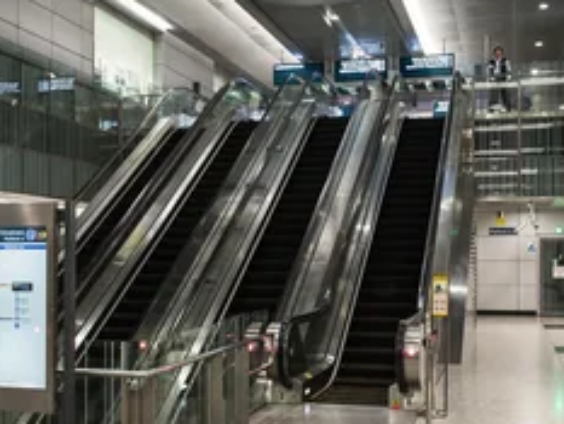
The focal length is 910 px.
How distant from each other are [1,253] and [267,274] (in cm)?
657

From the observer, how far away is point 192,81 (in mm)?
29214

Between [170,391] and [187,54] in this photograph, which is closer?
[170,391]

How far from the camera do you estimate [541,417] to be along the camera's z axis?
9.04 m

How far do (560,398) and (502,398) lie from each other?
0.69 m

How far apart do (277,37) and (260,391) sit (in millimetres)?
19014

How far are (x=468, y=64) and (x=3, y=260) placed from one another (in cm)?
2636

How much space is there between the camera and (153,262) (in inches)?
496

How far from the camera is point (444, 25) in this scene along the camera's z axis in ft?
82.3

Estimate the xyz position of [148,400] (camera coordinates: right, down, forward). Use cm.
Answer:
(-89, 126, 600)

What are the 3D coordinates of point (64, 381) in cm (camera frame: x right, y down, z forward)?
(-141, 110, 580)

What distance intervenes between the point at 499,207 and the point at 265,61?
32.9ft

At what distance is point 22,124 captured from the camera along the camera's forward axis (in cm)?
1750

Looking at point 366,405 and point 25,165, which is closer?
point 366,405

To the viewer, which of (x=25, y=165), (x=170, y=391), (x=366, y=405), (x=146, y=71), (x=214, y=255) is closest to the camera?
(x=170, y=391)

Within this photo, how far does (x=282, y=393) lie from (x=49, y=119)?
33.0ft

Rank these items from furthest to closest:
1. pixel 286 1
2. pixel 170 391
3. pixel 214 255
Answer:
pixel 286 1
pixel 214 255
pixel 170 391

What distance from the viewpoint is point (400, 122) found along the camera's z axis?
16371 mm

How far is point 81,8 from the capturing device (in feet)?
71.0

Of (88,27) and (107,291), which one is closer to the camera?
(107,291)

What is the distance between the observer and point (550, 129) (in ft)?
79.7

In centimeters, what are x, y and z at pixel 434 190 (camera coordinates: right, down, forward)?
(226, -32, 1378)

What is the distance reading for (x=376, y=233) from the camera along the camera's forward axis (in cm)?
1316
